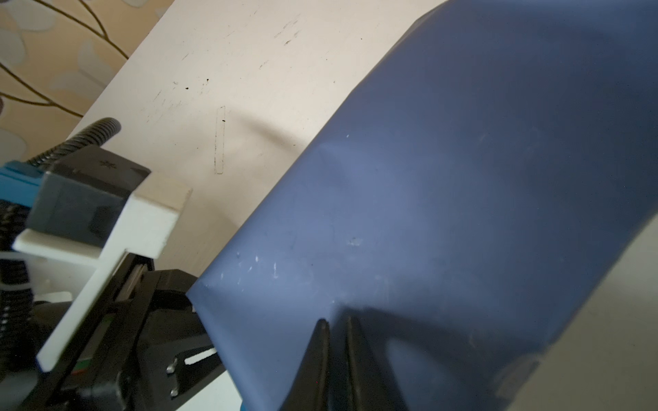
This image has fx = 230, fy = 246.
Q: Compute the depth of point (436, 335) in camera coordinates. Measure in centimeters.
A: 8.1 centimeters.
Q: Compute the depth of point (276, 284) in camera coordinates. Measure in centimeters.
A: 10.8 centimeters.
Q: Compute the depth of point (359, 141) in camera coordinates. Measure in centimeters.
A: 11.6 centimeters.
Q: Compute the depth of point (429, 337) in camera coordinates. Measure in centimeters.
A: 8.1 centimeters.
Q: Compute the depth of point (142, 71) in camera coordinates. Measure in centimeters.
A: 37.8 centimeters.
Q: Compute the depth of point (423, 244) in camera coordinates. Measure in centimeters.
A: 9.2 centimeters.
